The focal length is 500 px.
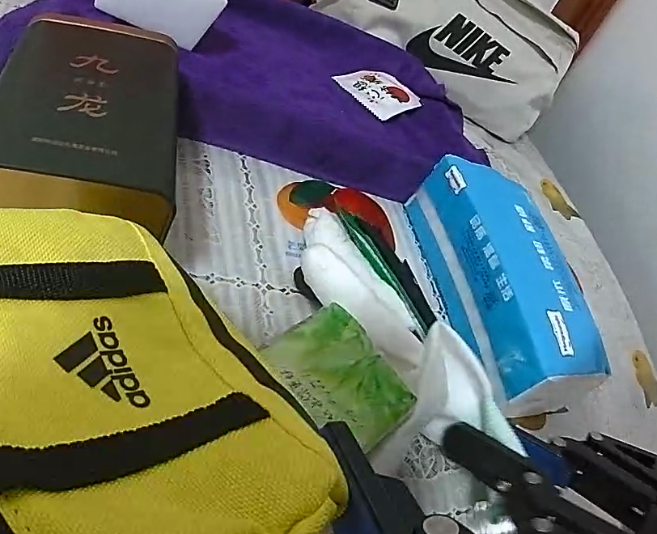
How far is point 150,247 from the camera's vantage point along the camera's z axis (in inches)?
5.13

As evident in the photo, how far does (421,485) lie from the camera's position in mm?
215

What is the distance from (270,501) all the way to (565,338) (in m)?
0.22

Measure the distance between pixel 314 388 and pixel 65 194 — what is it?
0.362 ft

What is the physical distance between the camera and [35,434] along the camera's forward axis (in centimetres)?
7.1

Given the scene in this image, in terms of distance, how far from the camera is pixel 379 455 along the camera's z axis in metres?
0.18

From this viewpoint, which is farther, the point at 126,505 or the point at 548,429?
the point at 548,429

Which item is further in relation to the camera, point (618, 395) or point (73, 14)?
point (618, 395)

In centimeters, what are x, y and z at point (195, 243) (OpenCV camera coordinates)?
(-6.4, -1.1, 23.5)

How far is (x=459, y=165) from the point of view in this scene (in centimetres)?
31.1

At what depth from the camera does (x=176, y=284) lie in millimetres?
127

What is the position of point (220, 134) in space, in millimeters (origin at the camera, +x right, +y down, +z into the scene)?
(-61, -79, 282)

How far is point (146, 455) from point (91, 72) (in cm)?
16.6

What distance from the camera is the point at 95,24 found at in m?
0.20

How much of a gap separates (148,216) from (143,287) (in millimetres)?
55

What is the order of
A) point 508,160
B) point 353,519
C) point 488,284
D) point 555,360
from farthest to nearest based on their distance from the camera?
point 508,160, point 488,284, point 555,360, point 353,519

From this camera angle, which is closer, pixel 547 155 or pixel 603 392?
pixel 603 392

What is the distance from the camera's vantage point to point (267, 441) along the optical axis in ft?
0.32

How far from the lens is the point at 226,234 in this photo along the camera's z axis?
0.25 meters

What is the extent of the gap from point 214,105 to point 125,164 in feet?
0.41

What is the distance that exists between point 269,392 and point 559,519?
4.98 inches

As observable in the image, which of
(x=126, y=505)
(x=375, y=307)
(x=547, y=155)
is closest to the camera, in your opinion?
(x=126, y=505)

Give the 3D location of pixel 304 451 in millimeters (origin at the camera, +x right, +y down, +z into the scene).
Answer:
(-4, 38, 97)
